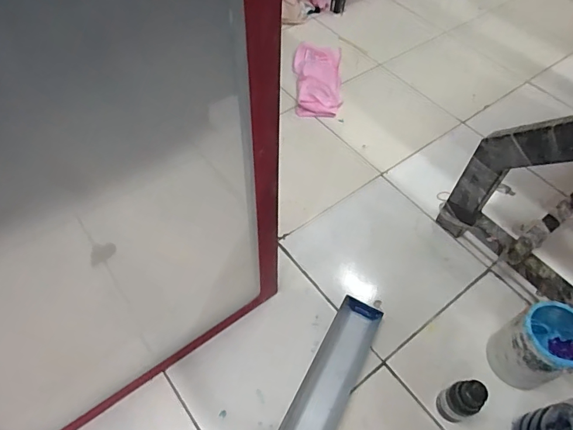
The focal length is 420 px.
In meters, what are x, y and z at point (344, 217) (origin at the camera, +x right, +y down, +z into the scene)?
(0.123, 0.006, 0.881)

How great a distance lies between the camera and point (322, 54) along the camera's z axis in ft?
3.768

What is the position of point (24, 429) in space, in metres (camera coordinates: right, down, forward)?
(-0.370, 0.304, 0.590)

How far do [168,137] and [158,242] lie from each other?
0.756 ft

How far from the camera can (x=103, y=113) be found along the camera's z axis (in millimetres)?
832

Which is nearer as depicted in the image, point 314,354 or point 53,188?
point 314,354

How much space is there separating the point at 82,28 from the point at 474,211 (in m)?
0.777

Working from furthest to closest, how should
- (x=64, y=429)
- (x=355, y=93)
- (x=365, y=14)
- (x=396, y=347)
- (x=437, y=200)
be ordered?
(x=365, y=14) > (x=355, y=93) > (x=437, y=200) > (x=396, y=347) > (x=64, y=429)

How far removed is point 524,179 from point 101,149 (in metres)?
0.951

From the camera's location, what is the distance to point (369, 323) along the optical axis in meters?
0.732

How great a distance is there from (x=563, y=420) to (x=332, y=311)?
36.1 cm

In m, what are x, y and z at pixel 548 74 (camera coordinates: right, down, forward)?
(0.743, -0.399, 1.186)

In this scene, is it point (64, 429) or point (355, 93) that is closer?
point (64, 429)

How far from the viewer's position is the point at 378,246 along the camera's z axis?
851 mm

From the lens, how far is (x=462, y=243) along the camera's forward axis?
0.855 m

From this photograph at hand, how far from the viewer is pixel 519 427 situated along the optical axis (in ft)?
2.093

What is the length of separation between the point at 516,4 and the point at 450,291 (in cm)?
119.6

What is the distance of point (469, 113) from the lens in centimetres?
110.5

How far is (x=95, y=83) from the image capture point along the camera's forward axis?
0.791 m

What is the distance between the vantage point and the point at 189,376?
688 mm

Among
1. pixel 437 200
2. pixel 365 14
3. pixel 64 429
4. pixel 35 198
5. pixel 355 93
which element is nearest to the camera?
pixel 64 429

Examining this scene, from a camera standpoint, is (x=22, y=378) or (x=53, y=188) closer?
(x=22, y=378)

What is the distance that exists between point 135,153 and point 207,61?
247 millimetres
